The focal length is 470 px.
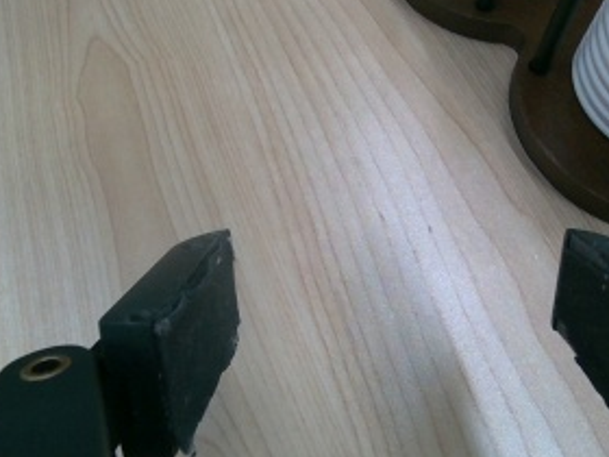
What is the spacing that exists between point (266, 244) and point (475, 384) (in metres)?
0.083

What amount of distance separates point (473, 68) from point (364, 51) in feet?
0.153

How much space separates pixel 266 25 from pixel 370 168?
87mm

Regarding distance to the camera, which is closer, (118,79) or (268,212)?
(268,212)

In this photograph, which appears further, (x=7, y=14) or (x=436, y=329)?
(x=7, y=14)

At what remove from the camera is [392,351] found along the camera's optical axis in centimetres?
14.8

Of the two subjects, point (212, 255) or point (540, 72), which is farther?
point (540, 72)

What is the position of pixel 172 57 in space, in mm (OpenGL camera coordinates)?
(-55, 73, -210)

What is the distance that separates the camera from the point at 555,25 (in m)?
0.155

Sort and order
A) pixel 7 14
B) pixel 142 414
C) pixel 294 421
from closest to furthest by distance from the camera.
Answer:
1. pixel 142 414
2. pixel 294 421
3. pixel 7 14

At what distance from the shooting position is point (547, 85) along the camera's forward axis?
0.561ft

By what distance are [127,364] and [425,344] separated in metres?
0.103

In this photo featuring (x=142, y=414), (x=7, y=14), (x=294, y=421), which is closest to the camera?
(x=142, y=414)

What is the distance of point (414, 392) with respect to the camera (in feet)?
0.467

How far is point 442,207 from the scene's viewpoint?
167mm

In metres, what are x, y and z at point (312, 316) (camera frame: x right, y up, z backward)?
(0.003, -0.029, -0.156)

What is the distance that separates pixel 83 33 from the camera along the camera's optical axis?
0.725 ft

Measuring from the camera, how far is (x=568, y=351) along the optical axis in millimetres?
141

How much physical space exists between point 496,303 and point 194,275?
10.9 cm

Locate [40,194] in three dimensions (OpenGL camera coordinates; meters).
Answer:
(-0.097, 0.012, -0.188)

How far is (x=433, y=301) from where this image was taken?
15.3 centimetres

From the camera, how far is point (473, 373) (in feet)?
0.467

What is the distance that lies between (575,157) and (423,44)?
0.082 m
